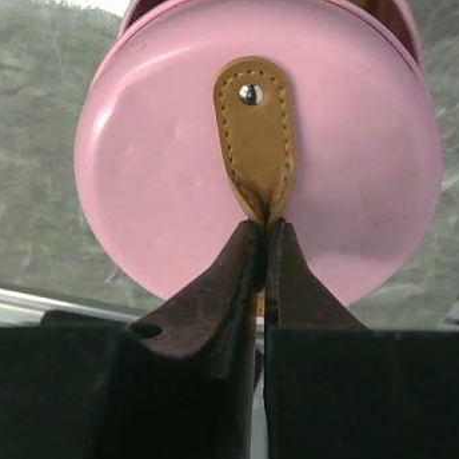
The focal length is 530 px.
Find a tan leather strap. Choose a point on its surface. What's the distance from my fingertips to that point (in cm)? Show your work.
Where the fingertips would meet: pixel (266, 232), depth ≈ 14.9 cm
Tan leather strap: pixel (252, 90), depth ≈ 12.6 cm
Ahead = object depth − fingertip depth = 12.6 − 14.9 = -2.3 cm
Right of the fingertips ≈ -0.2 cm
Down from the fingertips ≈ -3.7 cm
Total distance = √(ahead² + right² + down²) = √((-2.3)² + (-0.2)² + (-3.7)²) = 4.4 cm
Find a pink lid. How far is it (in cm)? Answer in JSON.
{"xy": [160, 206], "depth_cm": 14.8}
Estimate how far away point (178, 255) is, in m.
0.157
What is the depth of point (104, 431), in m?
0.033
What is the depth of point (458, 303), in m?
0.444
